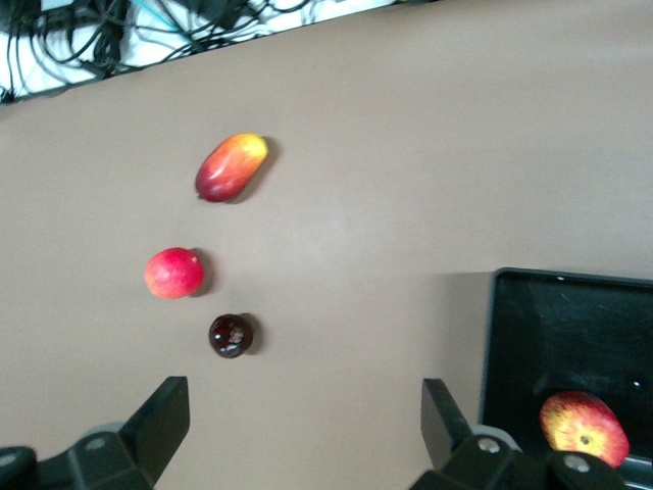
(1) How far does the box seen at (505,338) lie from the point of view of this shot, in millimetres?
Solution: 467 millimetres
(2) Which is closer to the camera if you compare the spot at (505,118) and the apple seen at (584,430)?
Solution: the apple seen at (584,430)
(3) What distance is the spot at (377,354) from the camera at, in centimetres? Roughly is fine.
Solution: 52 centimetres
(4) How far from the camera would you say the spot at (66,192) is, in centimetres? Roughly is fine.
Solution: 70 centimetres
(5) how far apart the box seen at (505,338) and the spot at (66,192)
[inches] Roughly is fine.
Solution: 29 inches
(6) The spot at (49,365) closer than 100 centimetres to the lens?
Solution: yes
